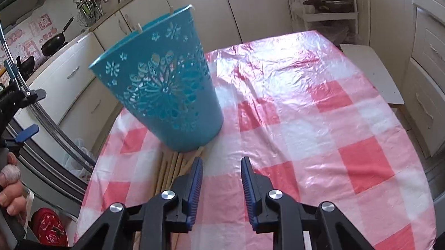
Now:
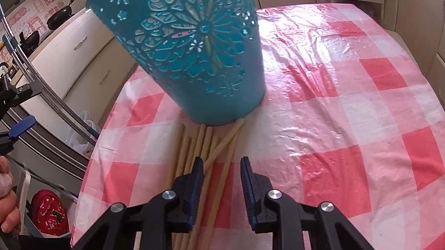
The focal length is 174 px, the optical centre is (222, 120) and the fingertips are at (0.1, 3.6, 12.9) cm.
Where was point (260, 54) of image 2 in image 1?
[214, 97]
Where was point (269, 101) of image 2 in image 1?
[224, 132]
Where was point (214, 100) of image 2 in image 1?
[180, 134]
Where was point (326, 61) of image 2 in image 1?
[275, 94]
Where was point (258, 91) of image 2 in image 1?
[215, 124]
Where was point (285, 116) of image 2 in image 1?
[234, 143]
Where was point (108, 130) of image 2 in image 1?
[104, 156]
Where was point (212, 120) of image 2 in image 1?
[182, 148]
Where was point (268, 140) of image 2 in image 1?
[221, 161]
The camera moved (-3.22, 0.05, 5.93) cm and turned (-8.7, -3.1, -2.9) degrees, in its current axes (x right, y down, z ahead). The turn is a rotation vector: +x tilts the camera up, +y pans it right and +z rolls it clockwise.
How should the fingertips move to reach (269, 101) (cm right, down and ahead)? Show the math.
Match in image 1: (224, 132)
Lens distortion: small
With the camera's turn undone = (224, 132) rotated by (8.7, 3.1, 2.9) degrees = (234, 106)
Parallax in x = 234 - 269 = -35 px
Pixels from centre = 234 - 222 = 12 px
Depth = (focal length × move right - pixels from centre × move ahead) / parallax = (174 × (-3.22) - 12 × 5.93) / (-35) = (-560.28 - 71.16) / (-35) = -631.44 / (-35) = 18.0 cm
Right of the camera ≈ 5.1 cm
Down from the camera ≈ -2.0 cm
From the fingertips = (right, down, depth) - fingertips = (5.1, -2.0, 18.0) - (0.1, 3.6, 12.9) = (5.0, -5.6, 5.1) cm
Between the fingers? no
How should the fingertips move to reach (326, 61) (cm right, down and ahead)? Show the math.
Match in image 1: (275, 94)
Lens distortion: too large to triangulate
Estimated depth ≈ 17.5 cm
Right of the camera ≈ 12.8 cm
Down from the camera ≈ -7.2 cm
From the fingertips = (right, down, depth) - fingertips = (12.8, -7.2, 17.5) - (0.1, 3.6, 12.9) = (12.7, -10.8, 4.6) cm
Between the fingers? no
